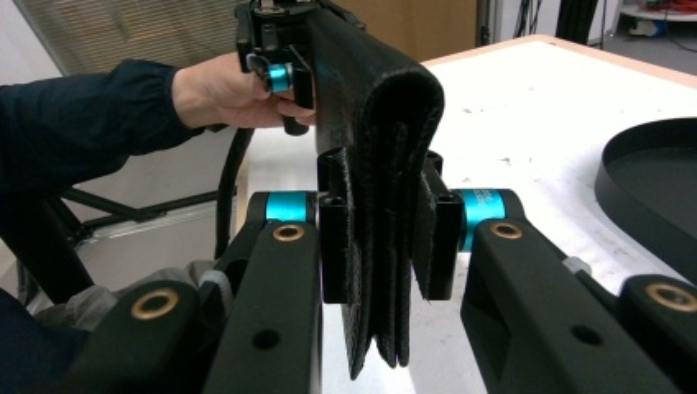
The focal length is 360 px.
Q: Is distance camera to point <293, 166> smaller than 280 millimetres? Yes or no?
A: no
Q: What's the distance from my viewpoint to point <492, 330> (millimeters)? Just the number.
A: 72
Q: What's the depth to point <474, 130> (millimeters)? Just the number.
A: 404
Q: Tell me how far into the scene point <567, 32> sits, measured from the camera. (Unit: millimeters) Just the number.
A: 1286
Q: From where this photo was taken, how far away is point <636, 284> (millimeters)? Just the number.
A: 61
